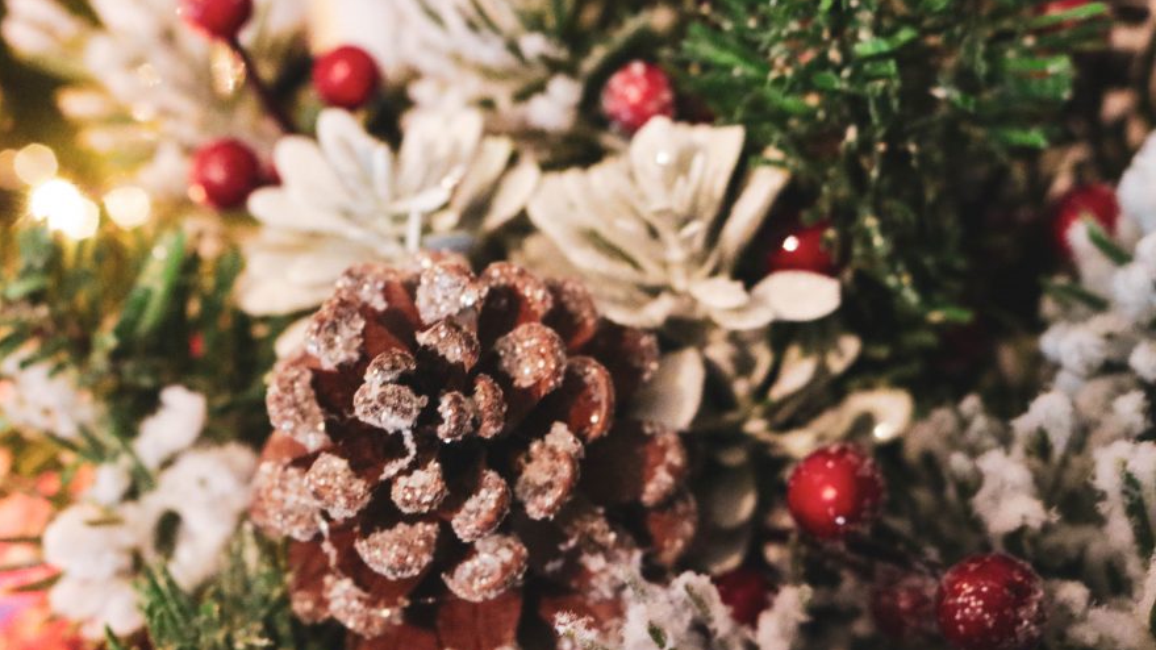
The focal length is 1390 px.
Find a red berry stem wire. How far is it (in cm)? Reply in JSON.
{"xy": [262, 90], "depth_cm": 20.6}
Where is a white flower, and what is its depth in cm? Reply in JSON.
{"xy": [674, 233], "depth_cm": 17.4}
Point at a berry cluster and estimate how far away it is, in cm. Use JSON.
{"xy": [914, 596], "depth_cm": 17.1}
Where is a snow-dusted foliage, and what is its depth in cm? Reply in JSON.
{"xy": [133, 61], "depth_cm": 21.4}
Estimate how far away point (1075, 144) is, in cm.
19.9
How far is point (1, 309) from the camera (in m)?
0.19
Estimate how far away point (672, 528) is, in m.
0.17
